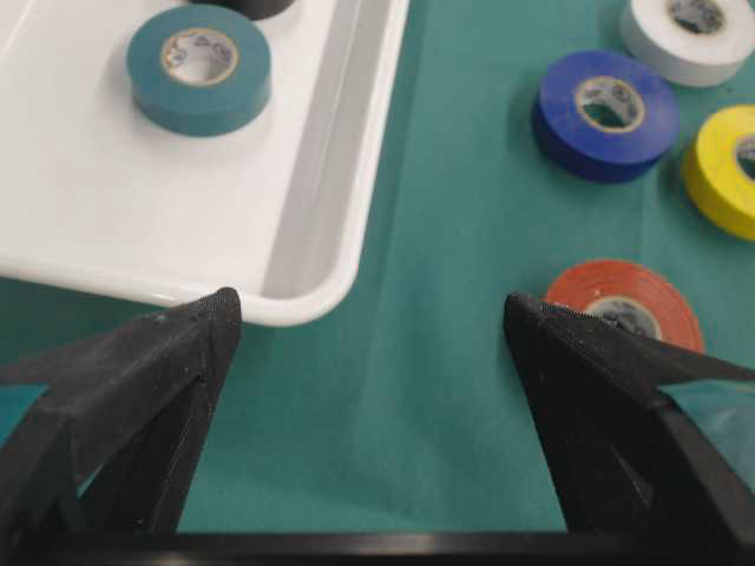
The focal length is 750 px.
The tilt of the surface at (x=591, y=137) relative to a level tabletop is 2°.
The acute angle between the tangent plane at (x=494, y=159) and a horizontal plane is 0°.
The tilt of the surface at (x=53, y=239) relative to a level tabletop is 2°.
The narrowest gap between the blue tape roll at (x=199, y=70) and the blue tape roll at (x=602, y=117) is 5 inches.
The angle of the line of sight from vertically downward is 27°.
